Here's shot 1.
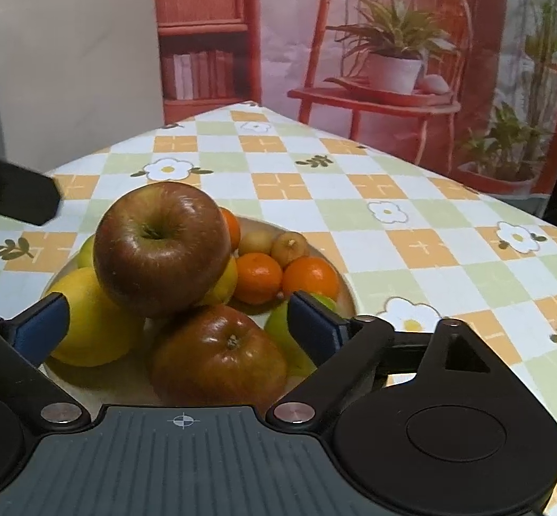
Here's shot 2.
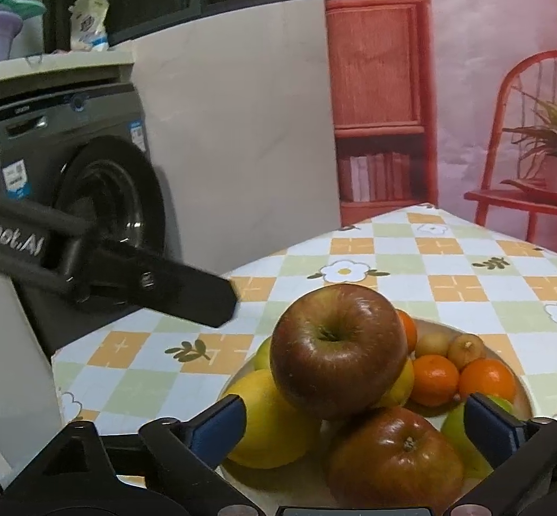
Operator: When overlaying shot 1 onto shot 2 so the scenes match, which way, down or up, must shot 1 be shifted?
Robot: down
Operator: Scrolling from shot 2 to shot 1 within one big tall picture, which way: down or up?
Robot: down
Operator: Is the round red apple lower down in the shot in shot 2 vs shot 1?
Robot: yes
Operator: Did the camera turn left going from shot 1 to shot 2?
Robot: yes
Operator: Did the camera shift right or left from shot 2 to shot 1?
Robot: right
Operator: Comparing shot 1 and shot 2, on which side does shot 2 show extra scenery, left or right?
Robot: left
